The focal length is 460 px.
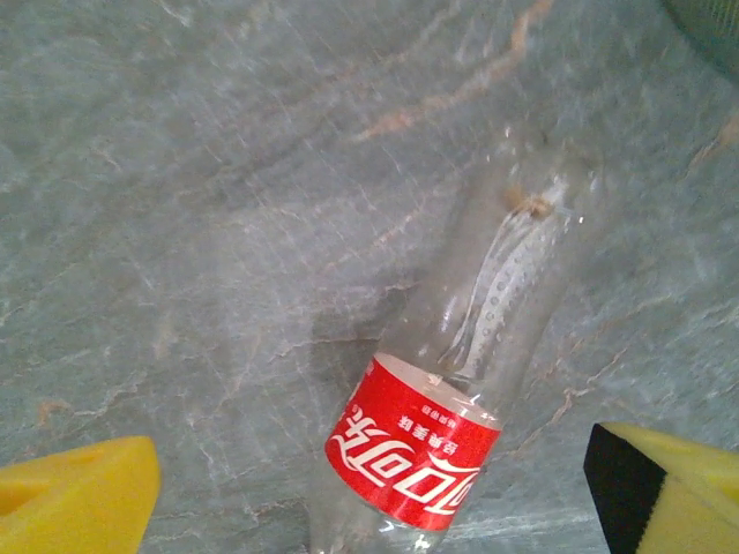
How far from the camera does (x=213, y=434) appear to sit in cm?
23.6

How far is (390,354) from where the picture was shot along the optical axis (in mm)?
190

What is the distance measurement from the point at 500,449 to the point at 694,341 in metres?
0.108

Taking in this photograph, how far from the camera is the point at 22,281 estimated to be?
9.65 inches

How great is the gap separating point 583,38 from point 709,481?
0.227 meters

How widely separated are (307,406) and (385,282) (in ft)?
0.247

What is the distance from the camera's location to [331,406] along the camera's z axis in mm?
232

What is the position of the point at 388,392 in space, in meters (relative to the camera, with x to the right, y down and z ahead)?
(0.010, 0.044, 0.175)

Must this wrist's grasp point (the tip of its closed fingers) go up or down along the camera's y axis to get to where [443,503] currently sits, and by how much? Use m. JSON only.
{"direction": "down", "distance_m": 0.051}

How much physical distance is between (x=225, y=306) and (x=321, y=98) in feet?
0.390

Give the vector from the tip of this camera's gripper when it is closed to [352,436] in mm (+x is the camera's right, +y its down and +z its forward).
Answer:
(-6, 28, 86)

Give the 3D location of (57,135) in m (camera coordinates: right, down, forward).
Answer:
(-0.167, -0.078, 0.245)

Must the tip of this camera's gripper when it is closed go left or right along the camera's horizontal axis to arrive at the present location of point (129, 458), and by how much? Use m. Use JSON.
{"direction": "left", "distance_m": 0.045}

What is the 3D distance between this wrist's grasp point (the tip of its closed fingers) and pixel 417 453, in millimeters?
82

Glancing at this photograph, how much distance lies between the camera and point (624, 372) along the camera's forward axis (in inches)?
8.71

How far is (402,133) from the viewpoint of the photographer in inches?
9.12

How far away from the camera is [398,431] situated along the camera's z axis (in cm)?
16.9

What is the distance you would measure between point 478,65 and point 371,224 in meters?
0.098

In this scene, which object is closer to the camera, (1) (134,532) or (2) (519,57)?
(1) (134,532)

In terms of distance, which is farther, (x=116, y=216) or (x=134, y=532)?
(x=116, y=216)

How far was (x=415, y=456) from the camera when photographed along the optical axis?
0.549 feet

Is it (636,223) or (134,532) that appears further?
(636,223)

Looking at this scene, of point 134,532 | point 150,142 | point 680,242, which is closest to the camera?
point 134,532

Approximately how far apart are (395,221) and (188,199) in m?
0.110

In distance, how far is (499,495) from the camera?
225 mm

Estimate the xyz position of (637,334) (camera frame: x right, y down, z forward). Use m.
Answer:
(0.135, 0.028, 0.221)

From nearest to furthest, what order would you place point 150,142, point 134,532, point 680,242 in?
point 134,532
point 680,242
point 150,142
